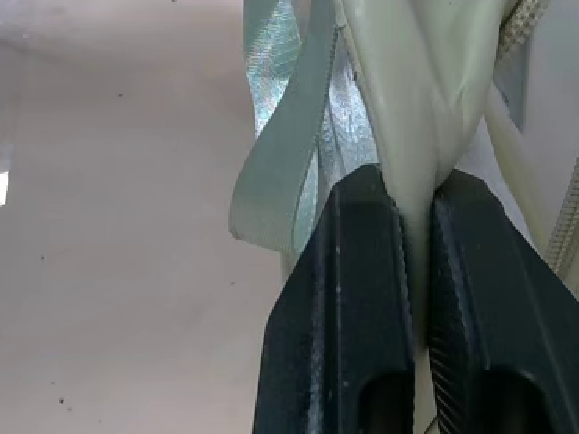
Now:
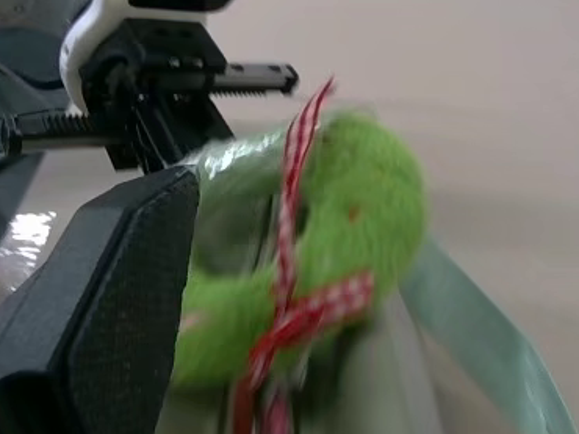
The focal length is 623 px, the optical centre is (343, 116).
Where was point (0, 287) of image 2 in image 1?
[7, 45]
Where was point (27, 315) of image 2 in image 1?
on the gripper
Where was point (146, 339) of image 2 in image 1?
on the gripper
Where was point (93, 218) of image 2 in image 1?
on the gripper
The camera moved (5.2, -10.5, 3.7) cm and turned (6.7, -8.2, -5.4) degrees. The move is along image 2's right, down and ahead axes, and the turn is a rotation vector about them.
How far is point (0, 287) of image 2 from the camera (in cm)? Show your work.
In image 1: (7, 45)
Lens distortion: small
With the camera's turn undone = (7, 45) rotated by (-6.7, 8.2, 5.4) degrees = (121, 95)
Disparity in y = 95 - 287 = -192 px
Pixels from centre = 95 - 116 = -21 px
Depth = (focal length · move down - pixels from centre · move ahead) / disparity = (623 · (-10.5) - (-21) · 3.7) / (-192) = (-6541.5 - (-77.7)) / (-192) = -6463.8 / (-192) = 33.7 cm
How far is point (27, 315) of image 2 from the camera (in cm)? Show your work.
In image 1: it moves with the camera, so can't triangulate
Depth by eye ≈ 6.3 cm
